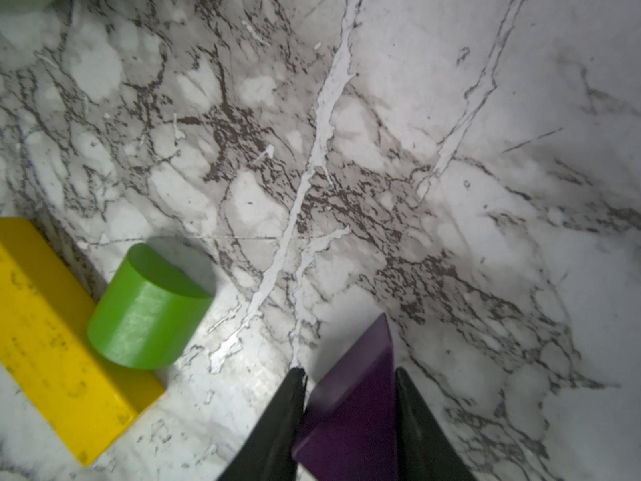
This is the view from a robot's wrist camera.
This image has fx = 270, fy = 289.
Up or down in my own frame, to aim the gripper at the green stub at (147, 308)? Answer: Up.
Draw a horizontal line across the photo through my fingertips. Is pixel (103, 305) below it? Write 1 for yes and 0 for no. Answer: 0.
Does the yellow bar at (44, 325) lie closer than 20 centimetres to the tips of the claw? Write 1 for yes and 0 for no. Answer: 1
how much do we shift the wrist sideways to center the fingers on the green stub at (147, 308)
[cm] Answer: Left: 6.9 centimetres.
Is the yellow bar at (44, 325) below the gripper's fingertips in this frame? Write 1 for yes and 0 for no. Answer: 0.
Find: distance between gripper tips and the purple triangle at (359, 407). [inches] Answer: 0.9 inches.
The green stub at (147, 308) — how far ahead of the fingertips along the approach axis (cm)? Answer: 0.8 centimetres.
